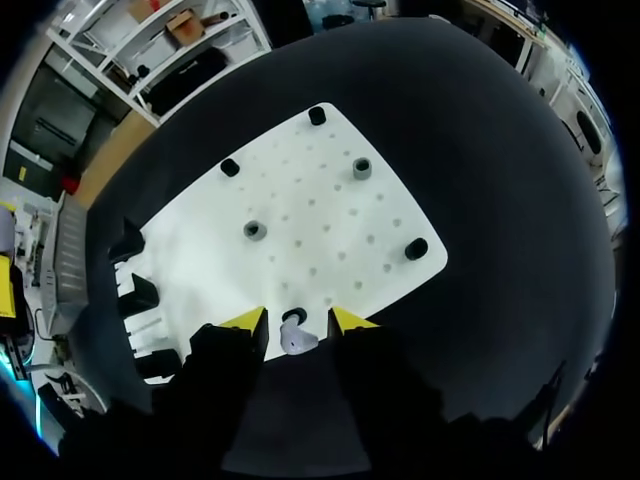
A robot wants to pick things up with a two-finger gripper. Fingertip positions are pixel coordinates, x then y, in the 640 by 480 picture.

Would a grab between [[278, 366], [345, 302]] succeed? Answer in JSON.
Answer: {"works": true}

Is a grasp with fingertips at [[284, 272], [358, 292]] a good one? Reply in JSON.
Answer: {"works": false, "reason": "misses"}

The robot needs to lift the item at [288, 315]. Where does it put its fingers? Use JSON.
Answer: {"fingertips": [[278, 345], [324, 307]]}

